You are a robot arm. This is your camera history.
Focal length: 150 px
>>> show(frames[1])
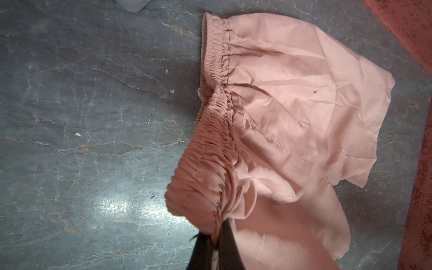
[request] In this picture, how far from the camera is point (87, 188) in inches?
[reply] 8.1 inches
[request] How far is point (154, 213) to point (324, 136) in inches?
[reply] 14.9 inches
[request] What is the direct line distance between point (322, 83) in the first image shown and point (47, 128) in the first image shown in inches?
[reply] 18.1 inches
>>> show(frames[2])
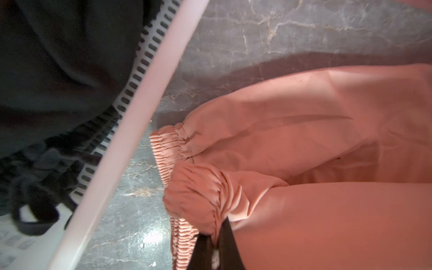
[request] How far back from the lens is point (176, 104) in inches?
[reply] 7.6 inches
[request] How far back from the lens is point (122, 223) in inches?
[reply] 7.5 inches
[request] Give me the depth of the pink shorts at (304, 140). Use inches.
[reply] 8.0 inches
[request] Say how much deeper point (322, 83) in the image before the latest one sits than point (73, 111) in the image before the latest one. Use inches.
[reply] 4.5 inches
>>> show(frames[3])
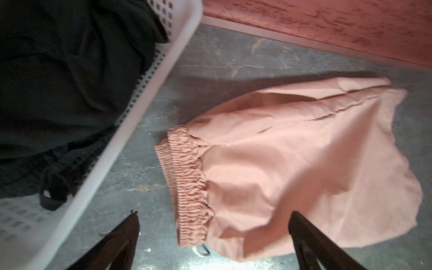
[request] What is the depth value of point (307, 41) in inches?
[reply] 13.9 inches
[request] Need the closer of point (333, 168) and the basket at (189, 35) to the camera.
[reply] the basket at (189, 35)
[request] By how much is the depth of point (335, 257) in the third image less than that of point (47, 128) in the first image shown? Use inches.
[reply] 5.1 inches
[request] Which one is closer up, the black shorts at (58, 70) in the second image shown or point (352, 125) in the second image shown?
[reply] the black shorts at (58, 70) in the second image shown
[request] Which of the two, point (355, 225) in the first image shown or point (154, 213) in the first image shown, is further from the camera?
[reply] point (355, 225) in the first image shown
